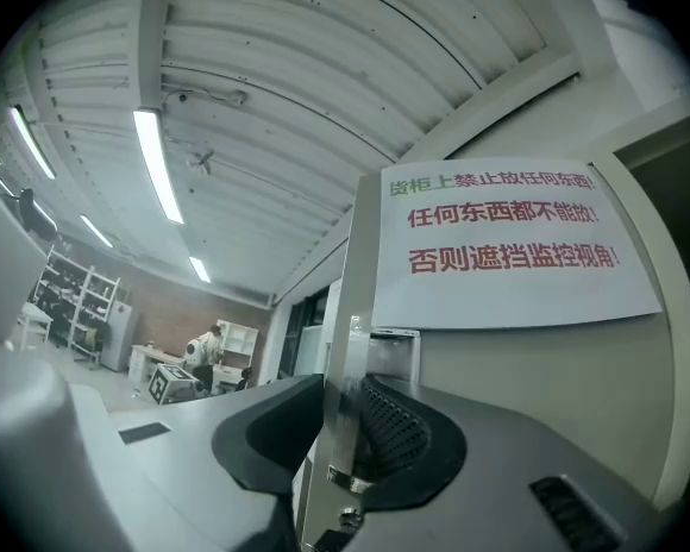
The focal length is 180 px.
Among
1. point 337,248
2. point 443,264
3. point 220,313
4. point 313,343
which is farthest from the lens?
point 220,313

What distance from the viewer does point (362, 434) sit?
0.086m

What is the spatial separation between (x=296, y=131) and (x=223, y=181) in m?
0.933

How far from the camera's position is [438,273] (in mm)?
105

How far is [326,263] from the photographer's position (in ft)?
6.953

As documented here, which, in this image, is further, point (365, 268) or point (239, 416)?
point (365, 268)

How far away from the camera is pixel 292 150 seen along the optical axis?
116.7cm

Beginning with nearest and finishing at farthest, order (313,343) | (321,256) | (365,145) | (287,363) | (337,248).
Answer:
(365,145) → (337,248) → (321,256) → (313,343) → (287,363)

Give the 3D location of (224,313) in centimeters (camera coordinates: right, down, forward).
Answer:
(-297.3, 89.2, 388.9)

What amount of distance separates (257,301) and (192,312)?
1.660 meters

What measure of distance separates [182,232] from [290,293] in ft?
6.832

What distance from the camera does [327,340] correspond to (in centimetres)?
44.4

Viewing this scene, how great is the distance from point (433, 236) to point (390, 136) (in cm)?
127.4

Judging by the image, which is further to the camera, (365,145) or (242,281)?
(242,281)

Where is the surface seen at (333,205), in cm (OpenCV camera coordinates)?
(-10.6, -66.6, 163.7)

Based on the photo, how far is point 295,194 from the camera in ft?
5.124

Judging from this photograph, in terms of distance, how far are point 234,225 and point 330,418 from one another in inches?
98.48

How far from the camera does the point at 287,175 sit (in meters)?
1.380

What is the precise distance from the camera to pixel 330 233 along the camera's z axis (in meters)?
1.975

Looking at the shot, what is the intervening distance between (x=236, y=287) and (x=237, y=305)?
1.507 feet

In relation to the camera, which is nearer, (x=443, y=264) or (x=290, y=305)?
(x=443, y=264)

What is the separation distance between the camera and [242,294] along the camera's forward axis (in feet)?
13.839

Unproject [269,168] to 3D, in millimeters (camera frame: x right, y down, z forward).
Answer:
(-623, -899, 1320)
